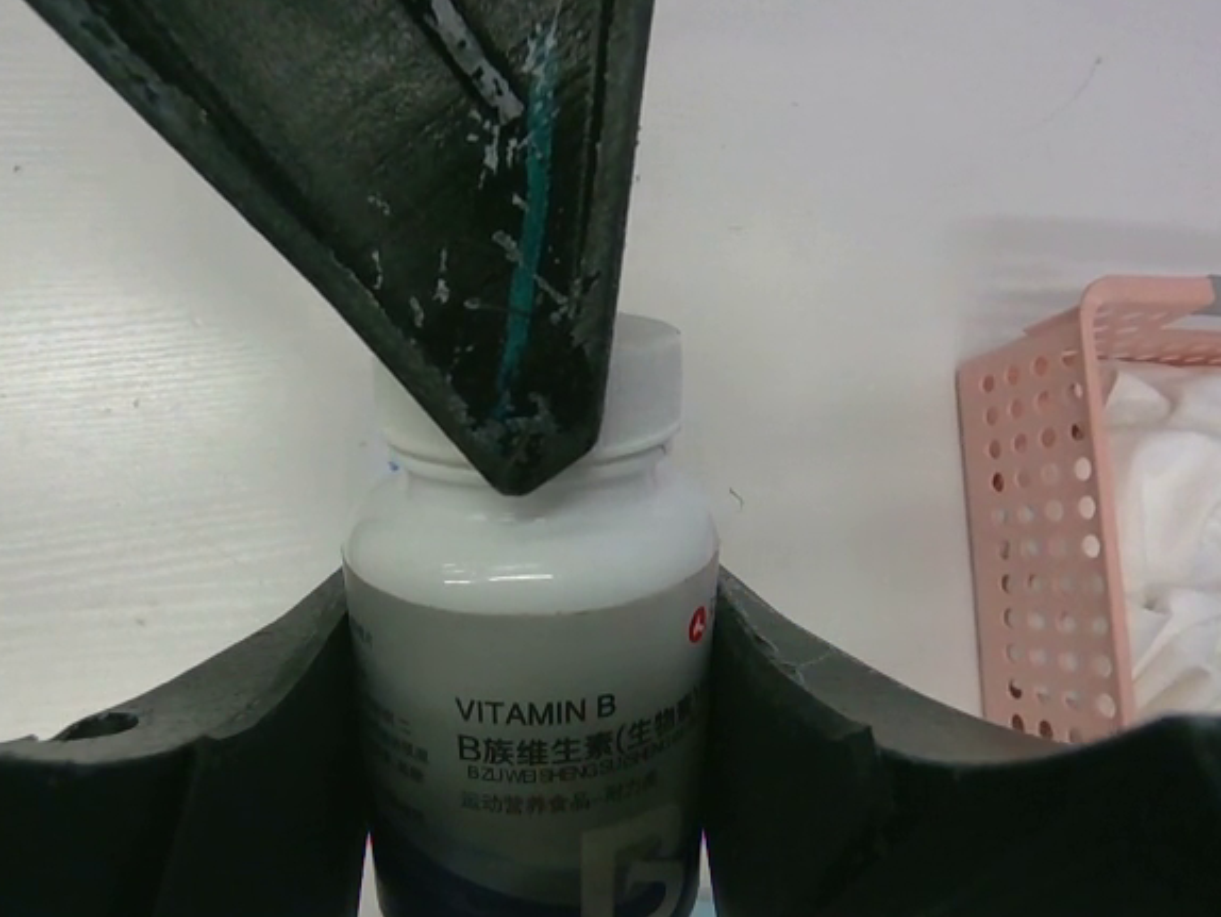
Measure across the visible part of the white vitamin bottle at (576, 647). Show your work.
Physical span ≈ 4.5 cm
Opposite edges: (356, 647), (709, 647)
Span in the image = 709 - 356 = 353 px
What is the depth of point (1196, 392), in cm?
35.8
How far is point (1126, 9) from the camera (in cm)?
44.3
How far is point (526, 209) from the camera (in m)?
0.080
